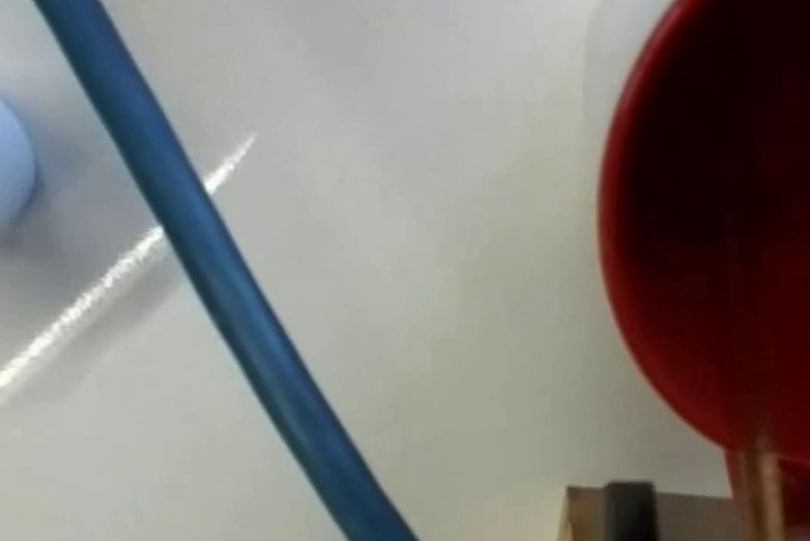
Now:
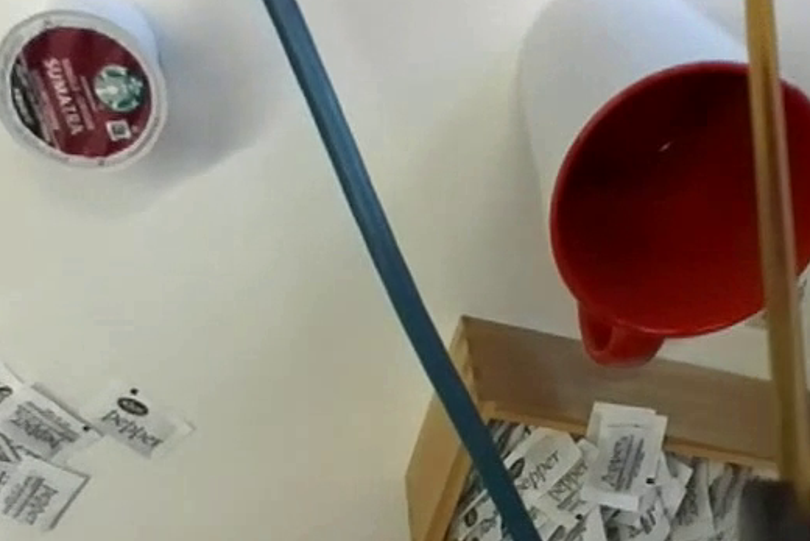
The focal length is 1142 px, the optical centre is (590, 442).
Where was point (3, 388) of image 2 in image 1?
out of view
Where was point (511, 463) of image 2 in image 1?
out of view
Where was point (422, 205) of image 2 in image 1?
[474, 326]
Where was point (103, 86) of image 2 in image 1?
out of view
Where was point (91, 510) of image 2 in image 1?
out of view
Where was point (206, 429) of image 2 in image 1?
out of view
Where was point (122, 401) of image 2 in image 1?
out of view
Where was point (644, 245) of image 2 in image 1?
out of view
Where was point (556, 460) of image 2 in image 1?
out of view
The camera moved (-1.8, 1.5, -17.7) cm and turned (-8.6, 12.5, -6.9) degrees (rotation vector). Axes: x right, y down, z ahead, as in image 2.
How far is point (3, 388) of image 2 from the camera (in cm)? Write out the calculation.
Same point in image 1: out of view, so can't triangulate
Estimated depth ≈ 45.4 cm
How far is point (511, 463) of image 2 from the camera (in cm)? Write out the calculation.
Same point in image 1: out of view, so can't triangulate
Estimated depth ≈ 46.5 cm
